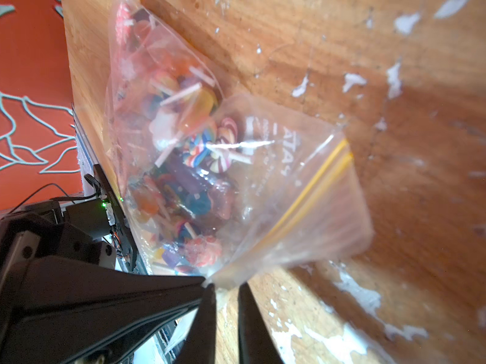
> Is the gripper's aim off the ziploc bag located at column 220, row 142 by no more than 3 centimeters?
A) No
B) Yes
A) No
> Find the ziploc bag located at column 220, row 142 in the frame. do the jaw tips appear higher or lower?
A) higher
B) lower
B) lower
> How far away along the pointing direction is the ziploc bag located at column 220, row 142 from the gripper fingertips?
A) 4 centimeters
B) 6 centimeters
A) 4 centimeters
